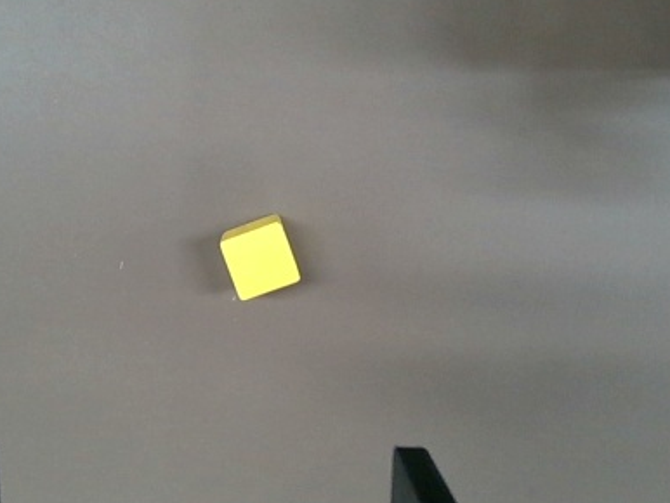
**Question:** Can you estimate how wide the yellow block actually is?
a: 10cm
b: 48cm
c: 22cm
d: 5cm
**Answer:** d

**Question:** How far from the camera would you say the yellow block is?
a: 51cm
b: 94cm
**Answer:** a

